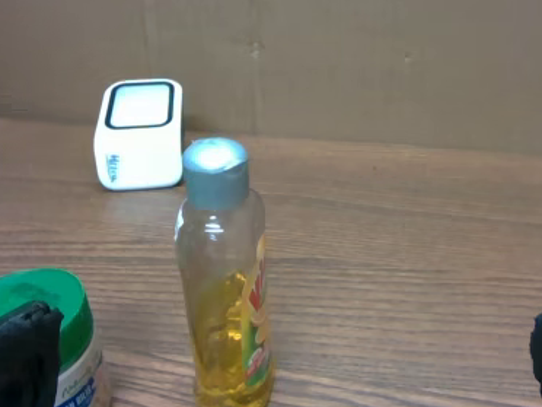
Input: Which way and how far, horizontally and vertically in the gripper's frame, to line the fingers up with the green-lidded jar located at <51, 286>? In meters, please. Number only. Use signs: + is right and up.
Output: (-0.138, -0.098)
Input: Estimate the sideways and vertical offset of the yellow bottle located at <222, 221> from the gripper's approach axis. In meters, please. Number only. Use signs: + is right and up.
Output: (-0.041, -0.051)
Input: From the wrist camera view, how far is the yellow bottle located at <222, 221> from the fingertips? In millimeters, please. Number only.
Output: 136
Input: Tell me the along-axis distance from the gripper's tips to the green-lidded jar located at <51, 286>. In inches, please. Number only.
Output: 5.0
